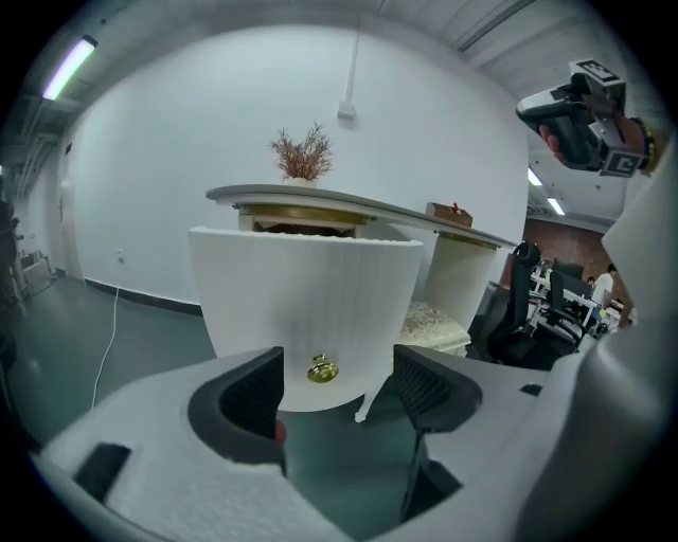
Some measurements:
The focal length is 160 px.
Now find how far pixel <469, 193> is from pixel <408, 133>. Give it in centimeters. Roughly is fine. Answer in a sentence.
The distance from pixel <408, 133> to pixel <469, 193> is 61 cm.
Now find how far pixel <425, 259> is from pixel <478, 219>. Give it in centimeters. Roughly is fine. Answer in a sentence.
The distance from pixel <478, 219> to pixel <425, 259> is 58 cm.
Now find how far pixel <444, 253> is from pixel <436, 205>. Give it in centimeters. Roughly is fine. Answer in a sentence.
The distance from pixel <436, 205> to pixel <444, 253> is 24 cm.
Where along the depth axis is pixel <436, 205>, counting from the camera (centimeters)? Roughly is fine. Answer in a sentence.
Relative to the camera, pixel <436, 205> sits at a depth of 67 cm.
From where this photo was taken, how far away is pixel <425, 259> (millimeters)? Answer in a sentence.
Pixel <425, 259> appears at a camera distance of 1004 mm.
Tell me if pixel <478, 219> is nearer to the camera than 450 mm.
No.
